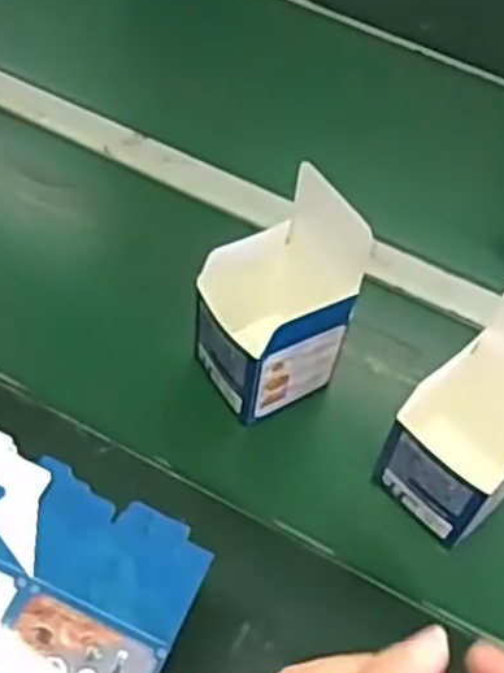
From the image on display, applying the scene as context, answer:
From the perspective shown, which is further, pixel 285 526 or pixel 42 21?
pixel 42 21

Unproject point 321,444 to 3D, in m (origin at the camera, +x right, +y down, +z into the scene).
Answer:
(0.055, 0.086, 0.700)

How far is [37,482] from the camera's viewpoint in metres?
0.484

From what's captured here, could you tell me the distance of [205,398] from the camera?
0.712 meters

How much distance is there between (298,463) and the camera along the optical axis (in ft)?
2.270

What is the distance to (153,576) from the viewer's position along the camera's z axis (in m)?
0.465

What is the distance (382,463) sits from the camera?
654 millimetres

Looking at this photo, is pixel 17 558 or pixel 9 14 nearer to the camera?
pixel 17 558

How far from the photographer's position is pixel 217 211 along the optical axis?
0.805m

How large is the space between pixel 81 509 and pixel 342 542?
0.243m

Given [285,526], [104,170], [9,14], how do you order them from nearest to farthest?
[285,526] → [104,170] → [9,14]

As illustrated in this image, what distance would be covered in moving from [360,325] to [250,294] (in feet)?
0.445

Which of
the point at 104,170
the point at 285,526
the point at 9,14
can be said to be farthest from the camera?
the point at 9,14

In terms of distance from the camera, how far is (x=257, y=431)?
27.71 inches

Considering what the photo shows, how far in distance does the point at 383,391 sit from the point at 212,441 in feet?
0.469

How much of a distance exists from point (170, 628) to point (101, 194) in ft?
1.581

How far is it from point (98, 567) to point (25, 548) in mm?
39

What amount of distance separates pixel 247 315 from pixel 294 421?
108mm

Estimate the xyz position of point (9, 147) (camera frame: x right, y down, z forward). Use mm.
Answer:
(-227, -176, 841)

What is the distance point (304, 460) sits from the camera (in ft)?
2.275

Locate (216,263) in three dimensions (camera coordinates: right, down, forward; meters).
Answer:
(-0.026, -0.052, 0.642)

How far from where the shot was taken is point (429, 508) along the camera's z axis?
0.638m
